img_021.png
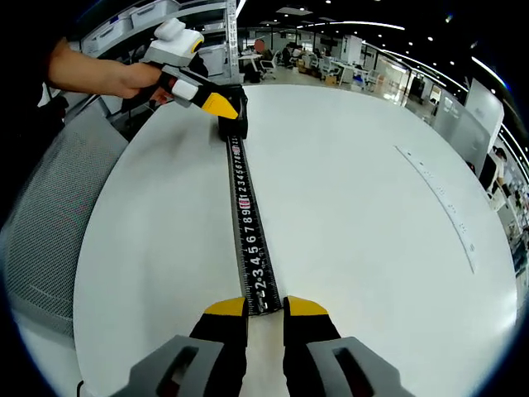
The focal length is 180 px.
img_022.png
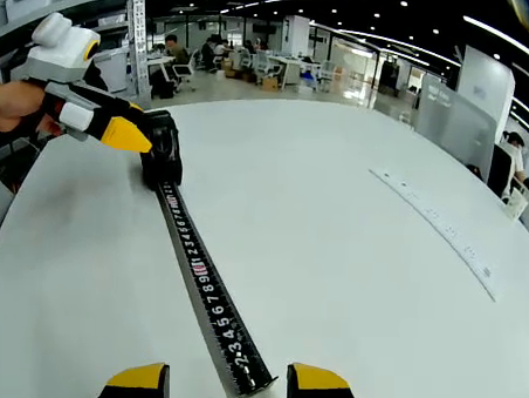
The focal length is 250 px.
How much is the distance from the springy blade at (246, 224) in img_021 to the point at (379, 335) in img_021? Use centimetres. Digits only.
16.1
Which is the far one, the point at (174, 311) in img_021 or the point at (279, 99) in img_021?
point at (279, 99) in img_021
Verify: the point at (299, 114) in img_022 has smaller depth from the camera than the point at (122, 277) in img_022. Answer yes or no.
No.
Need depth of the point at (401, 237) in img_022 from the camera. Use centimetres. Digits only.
26.6
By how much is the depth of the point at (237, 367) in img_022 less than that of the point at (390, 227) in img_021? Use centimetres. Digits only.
4.5
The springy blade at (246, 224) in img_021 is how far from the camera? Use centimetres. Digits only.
15.5
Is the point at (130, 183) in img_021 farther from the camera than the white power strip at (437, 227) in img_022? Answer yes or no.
No.
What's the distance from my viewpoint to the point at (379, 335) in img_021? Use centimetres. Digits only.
10.0
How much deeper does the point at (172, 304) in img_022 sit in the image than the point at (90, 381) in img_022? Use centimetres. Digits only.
6.4
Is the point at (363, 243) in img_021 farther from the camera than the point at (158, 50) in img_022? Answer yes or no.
No.
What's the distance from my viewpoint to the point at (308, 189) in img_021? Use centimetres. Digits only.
19.6
